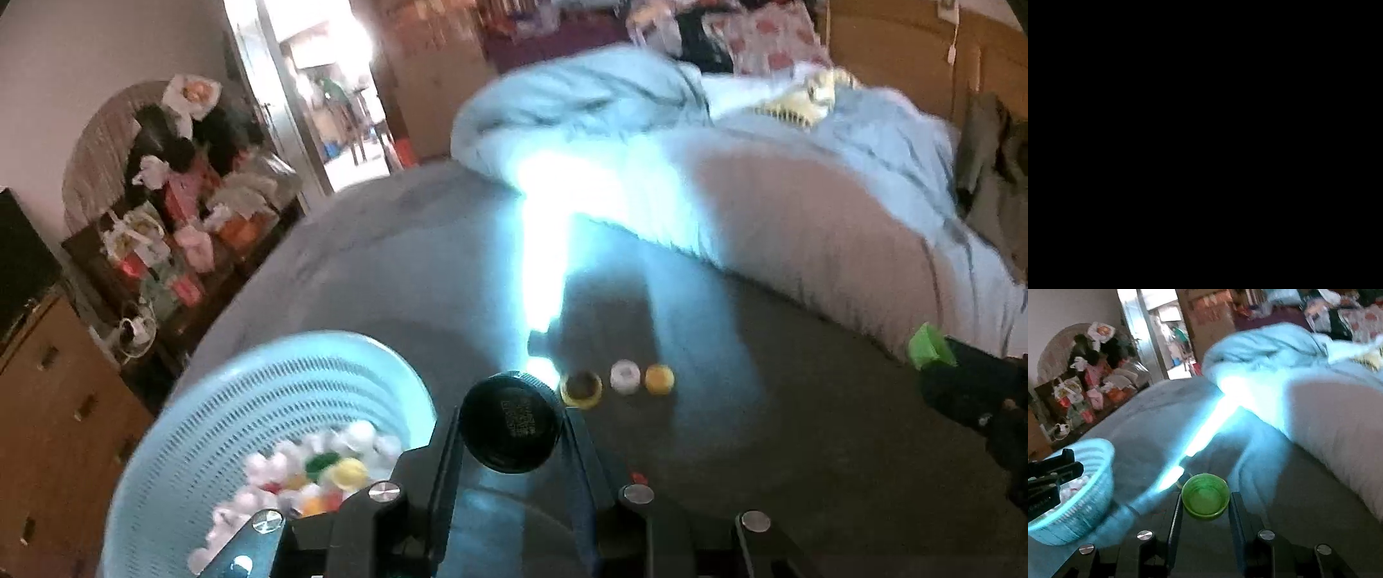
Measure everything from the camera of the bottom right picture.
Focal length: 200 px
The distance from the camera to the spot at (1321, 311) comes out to 44 in.
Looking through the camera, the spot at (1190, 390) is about 42 in away.
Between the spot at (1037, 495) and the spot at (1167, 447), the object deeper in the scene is the spot at (1167, 447).
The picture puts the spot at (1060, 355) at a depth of 57 in.
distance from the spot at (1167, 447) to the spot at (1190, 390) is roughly 21 in
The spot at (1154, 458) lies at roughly 22 in from the camera.
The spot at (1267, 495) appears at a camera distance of 14 in.
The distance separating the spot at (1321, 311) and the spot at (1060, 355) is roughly 95 in.
